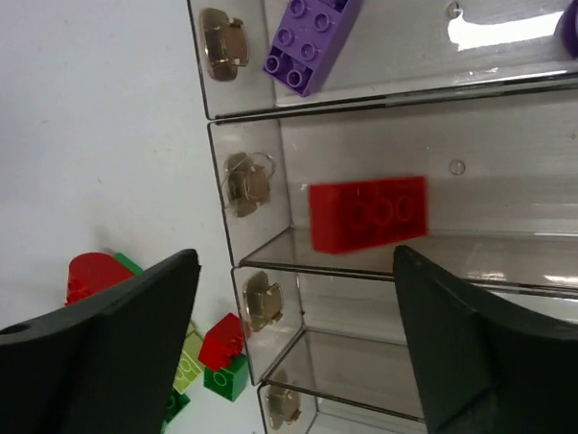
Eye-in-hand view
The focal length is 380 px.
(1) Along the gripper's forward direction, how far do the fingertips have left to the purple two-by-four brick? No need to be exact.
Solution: 5 in
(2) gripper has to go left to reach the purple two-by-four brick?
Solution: no
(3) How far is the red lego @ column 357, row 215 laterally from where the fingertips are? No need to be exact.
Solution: right 1 in
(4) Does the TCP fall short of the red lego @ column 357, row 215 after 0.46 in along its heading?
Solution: yes
